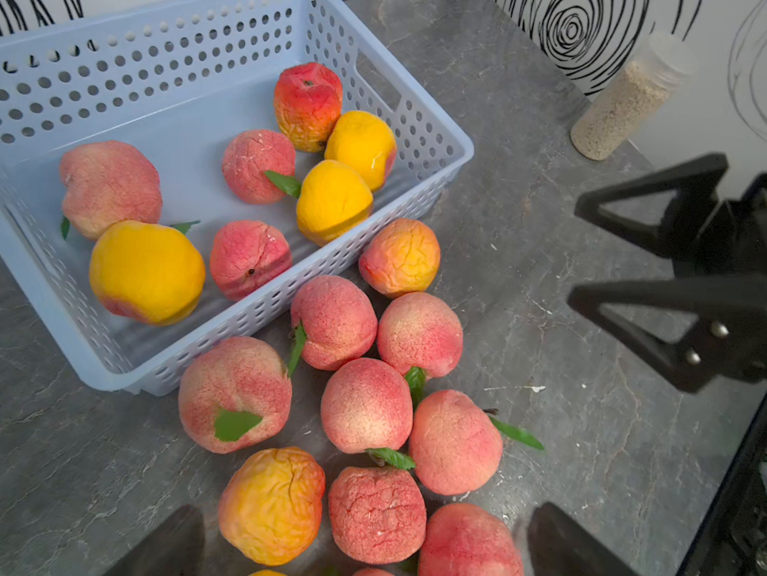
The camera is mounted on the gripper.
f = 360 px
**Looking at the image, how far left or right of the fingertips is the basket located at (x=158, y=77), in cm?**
19.3 centimeters left

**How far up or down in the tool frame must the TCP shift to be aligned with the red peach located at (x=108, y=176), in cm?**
5.7 centimeters up

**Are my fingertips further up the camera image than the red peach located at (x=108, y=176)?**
no

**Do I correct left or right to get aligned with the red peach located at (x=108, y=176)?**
left

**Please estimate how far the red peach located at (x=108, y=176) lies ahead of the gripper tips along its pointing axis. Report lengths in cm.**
around 20.8 centimeters

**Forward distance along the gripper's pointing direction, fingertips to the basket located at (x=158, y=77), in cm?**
around 33.0 centimeters

